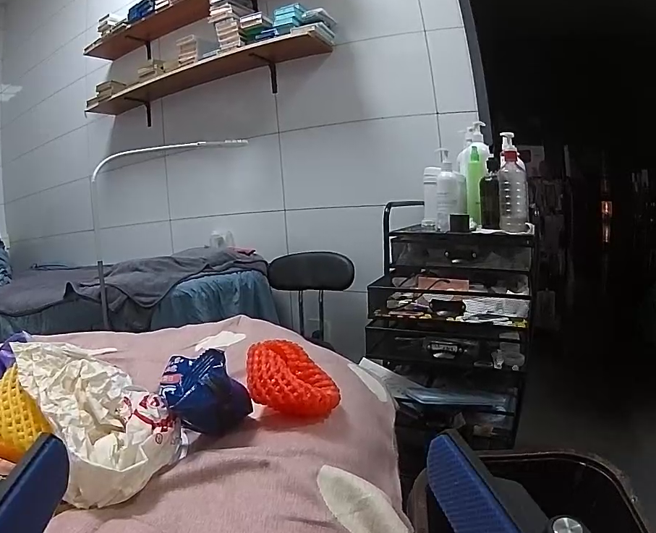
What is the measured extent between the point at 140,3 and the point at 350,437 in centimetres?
194.9

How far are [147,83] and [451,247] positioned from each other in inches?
55.35

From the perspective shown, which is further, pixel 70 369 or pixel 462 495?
pixel 70 369

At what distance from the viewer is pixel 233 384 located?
33.0 cm

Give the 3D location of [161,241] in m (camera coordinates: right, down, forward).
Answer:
(-0.763, -0.127, 1.962)

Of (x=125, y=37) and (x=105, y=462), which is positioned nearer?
(x=105, y=462)

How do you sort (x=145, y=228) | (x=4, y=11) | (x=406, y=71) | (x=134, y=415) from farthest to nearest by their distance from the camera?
(x=4, y=11) → (x=145, y=228) → (x=406, y=71) → (x=134, y=415)

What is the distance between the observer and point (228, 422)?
33.1 cm

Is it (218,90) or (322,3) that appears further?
(218,90)

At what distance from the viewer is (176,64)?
63.09 inches

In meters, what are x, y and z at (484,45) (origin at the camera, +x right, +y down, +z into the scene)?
(0.552, -0.741, 1.301)

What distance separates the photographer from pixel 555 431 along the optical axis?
1.63 m

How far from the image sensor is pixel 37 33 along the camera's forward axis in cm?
227.3

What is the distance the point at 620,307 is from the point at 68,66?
4017 millimetres

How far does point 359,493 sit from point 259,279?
4.103ft

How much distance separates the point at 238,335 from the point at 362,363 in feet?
1.48

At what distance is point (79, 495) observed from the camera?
0.21 m

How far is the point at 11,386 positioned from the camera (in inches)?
10.05

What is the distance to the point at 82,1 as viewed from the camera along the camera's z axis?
2033mm

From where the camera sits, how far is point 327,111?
1.55 meters

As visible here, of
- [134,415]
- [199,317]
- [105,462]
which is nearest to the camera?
[105,462]

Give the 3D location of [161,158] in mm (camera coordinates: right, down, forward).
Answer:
(-741, -512, 1899)

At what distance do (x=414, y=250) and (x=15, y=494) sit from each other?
0.97 metres
